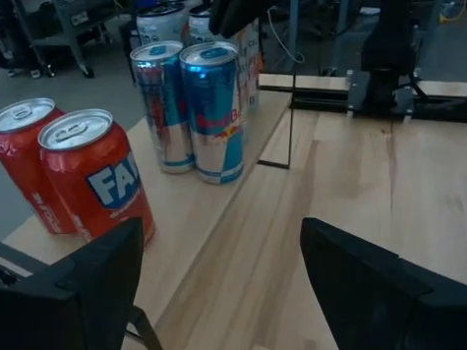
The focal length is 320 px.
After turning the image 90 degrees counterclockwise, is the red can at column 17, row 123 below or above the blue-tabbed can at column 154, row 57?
Below.
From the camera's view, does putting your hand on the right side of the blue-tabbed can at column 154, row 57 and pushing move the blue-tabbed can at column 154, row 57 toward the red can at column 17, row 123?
Yes.
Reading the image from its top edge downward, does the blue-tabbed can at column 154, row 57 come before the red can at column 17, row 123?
Yes.
